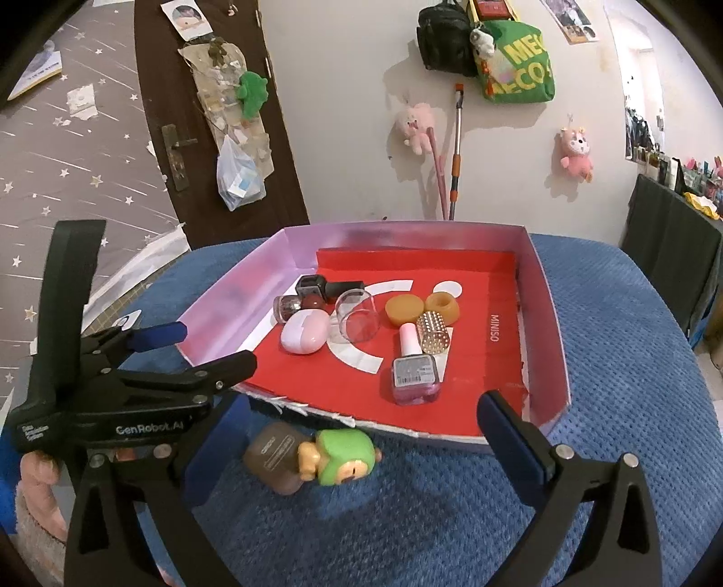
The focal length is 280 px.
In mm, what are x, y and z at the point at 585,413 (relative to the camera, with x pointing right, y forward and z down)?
(172, 152, 77)

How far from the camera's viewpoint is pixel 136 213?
566 mm

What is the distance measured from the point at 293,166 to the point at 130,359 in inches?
54.00

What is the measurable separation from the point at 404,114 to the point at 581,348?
119.9cm

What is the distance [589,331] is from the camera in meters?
0.210

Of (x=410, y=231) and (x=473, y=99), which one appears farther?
(x=473, y=99)

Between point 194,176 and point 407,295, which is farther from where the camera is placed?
point 194,176

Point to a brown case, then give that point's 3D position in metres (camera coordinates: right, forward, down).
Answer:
(275, 456), at (-0.060, 0.167, 0.098)

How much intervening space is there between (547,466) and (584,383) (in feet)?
0.581

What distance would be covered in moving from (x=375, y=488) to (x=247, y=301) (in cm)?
26.1

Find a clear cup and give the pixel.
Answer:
[356,316]

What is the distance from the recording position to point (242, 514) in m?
0.146

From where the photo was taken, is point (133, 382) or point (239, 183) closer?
point (133, 382)

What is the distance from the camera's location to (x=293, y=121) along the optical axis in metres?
1.187

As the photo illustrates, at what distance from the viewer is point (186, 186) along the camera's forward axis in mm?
767

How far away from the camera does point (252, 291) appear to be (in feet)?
1.087

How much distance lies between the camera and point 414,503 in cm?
14.2

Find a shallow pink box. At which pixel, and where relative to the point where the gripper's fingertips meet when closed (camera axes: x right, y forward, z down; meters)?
[554, 360], offset (0.115, 0.008, -0.008)

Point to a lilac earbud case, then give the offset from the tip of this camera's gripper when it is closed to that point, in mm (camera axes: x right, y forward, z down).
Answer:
[305,338], offset (-54, 122, -13)

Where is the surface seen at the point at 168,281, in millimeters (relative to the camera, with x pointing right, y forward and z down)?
(-439, 516, -74)

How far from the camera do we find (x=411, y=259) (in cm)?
32.9
